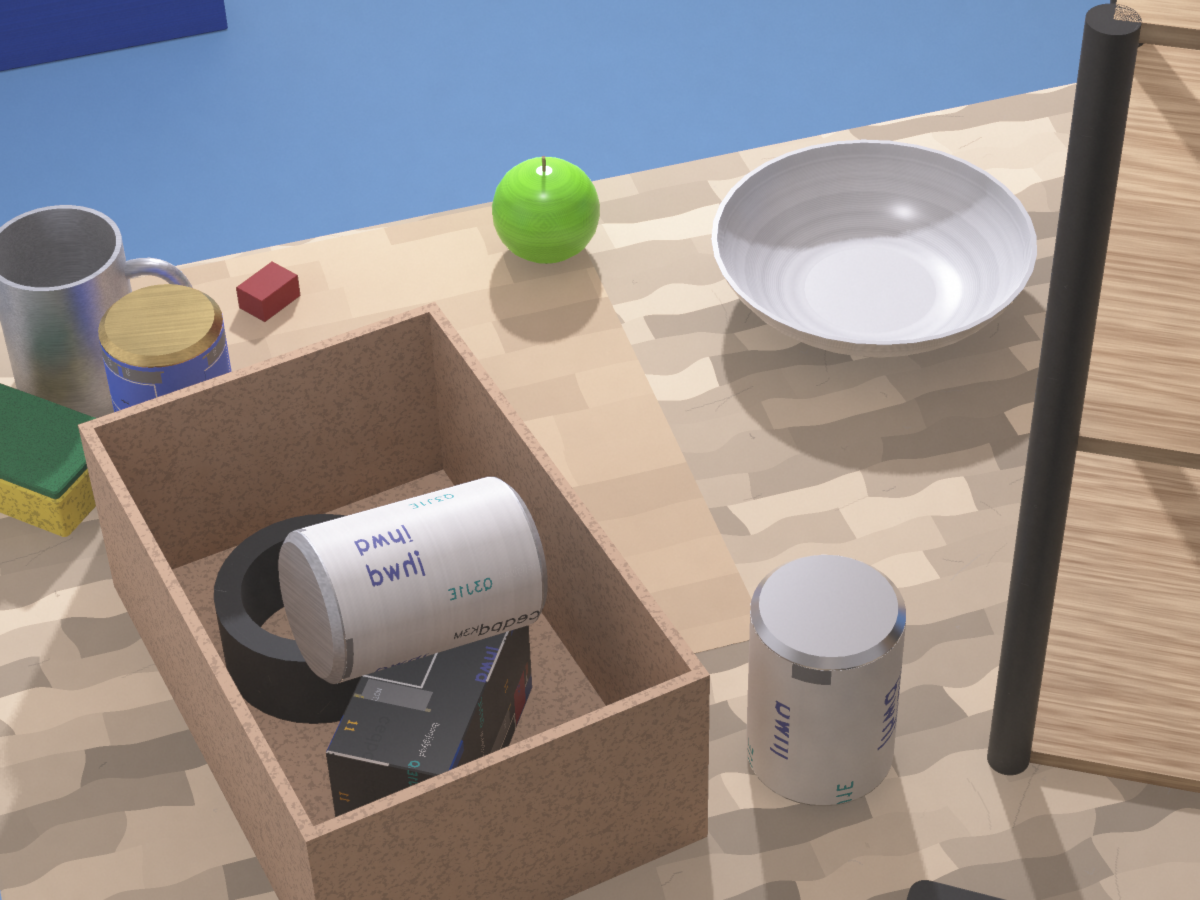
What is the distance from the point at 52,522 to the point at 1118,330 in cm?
59.3

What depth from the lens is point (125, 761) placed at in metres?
1.285

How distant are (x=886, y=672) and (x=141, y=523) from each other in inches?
14.49

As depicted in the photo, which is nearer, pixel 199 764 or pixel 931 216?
pixel 199 764

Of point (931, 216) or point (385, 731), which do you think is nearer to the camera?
point (385, 731)

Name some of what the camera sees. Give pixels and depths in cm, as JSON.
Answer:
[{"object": "bowl", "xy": [874, 246], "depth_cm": 156.3}, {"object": "mug", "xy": [68, 313], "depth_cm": 141.2}]

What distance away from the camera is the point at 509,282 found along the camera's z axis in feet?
5.089

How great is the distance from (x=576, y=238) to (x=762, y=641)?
0.413 metres

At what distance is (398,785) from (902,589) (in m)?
0.320

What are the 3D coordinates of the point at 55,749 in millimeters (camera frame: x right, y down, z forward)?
(-277, 153, 1292)

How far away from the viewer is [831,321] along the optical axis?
151.3cm

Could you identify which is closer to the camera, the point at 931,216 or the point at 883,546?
the point at 883,546

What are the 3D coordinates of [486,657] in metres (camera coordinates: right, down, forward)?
(-0.055, 0.100, 1.225)

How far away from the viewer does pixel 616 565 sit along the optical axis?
1211 millimetres

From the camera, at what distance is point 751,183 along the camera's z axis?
5.091ft

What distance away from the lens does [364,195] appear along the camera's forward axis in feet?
9.284

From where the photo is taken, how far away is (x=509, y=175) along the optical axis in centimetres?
153.9

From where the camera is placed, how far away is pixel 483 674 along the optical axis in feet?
3.994
